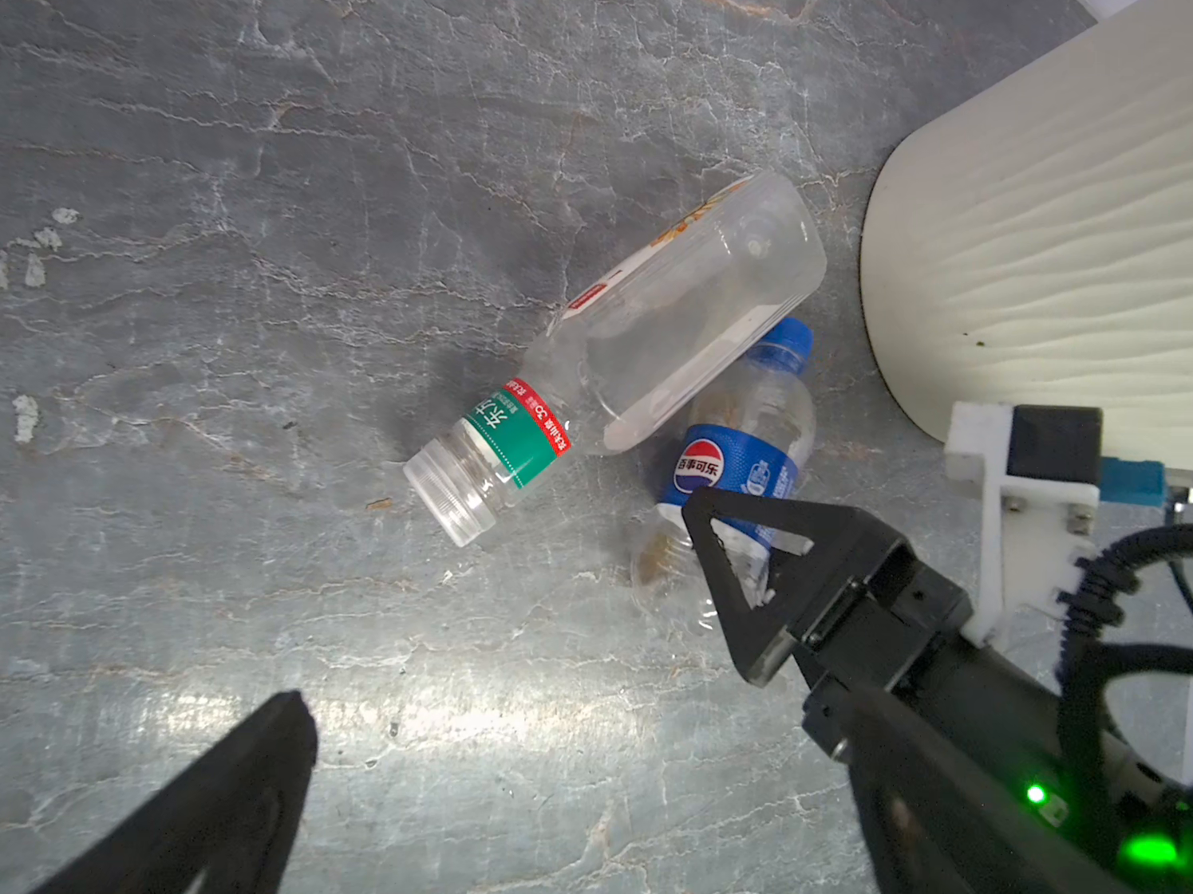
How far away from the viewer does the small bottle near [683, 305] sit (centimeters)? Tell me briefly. Close to 22.7 centimeters.
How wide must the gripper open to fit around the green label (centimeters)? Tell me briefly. 3.4 centimeters
